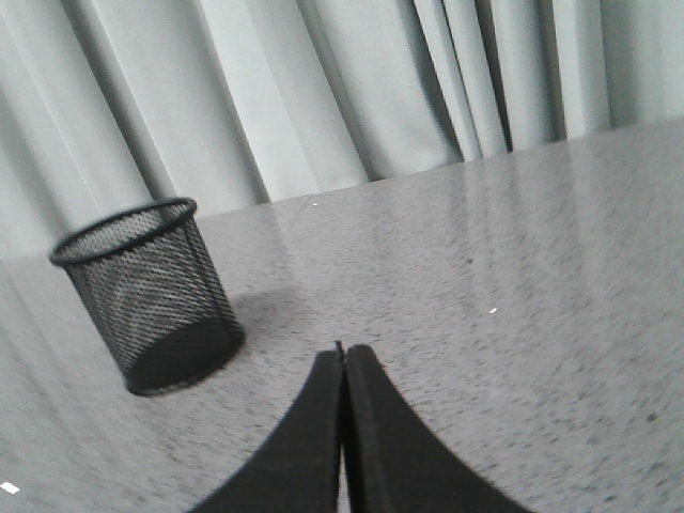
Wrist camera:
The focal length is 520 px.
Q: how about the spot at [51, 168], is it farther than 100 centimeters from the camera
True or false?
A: False
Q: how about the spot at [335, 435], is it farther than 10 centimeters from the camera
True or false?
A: False
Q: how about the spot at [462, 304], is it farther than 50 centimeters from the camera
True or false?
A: False
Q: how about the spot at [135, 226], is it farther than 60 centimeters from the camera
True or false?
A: False
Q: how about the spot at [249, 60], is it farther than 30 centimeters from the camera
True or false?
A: True
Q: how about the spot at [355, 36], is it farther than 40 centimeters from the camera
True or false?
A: True
